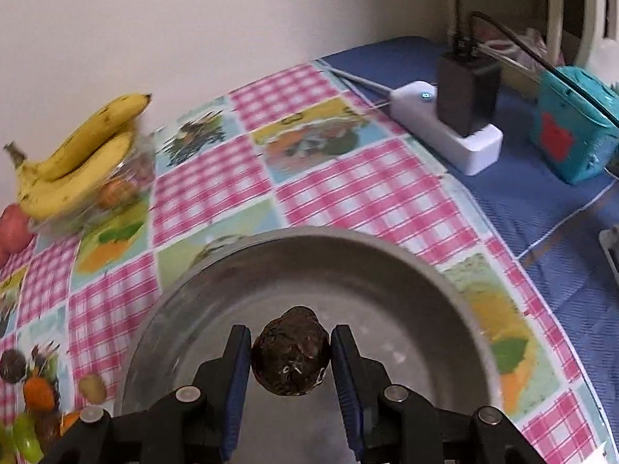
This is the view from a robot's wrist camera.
Is the dark wrinkled fruit seen at (289, 358) narrow enough relative to a 2 inches gripper opening?

yes

In the picture, would the charger seen at (455, 119) be moved right or left to get to the steel bowl seen at (236, 280)?

left

Relative to the dark wrinkled fruit seen at (289, 358), tell me if the charger seen at (455, 119) is right or left in the image.

right

When the dark wrinkled fruit seen at (289, 358) is moved to the charger seen at (455, 119), is the motion up or down in the image?

up

Which is true of the steel bowl seen at (236, 280) compared with the dark wrinkled fruit seen at (289, 358): it is farther from the camera, or it is closer to the camera?

farther

Should the charger seen at (455, 119) go down or up in the frame in order to reach the steel bowl seen at (236, 280)?

down

